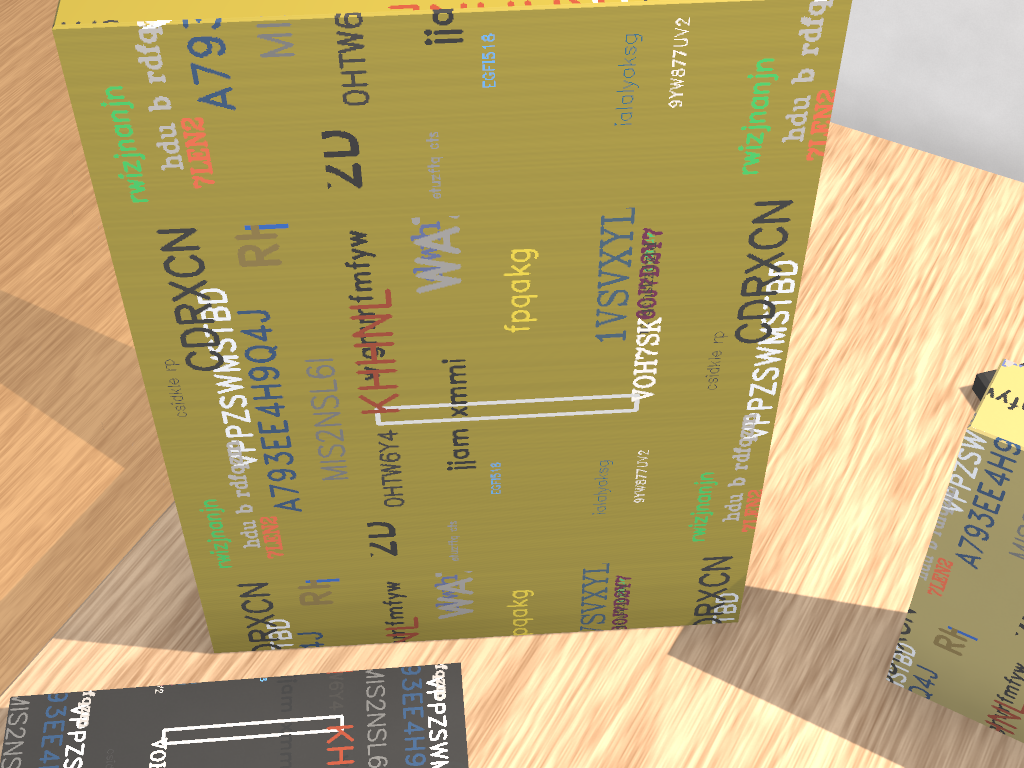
Can you tell if the point at (379, 358) is closer to the camera than the point at (425, 701)?
A. No
B. Yes
Answer:
B
I'd like the distance from the camera to the point at (877, 753).
A. 0.384 m
B. 0.584 m
Answer:
B
Find the depth of the point at (36, 711).
A. 0.586 m
B. 1.177 m
C. 0.292 m
D. 0.145 m
Answer:
A
Which one is closer to the lens, the point at (383, 399) or the point at (403, 639), in this image?
A. the point at (383, 399)
B. the point at (403, 639)
Answer:
A
The point at (974, 639) — depth?
A. 0.562 m
B. 1.136 m
Answer:
A
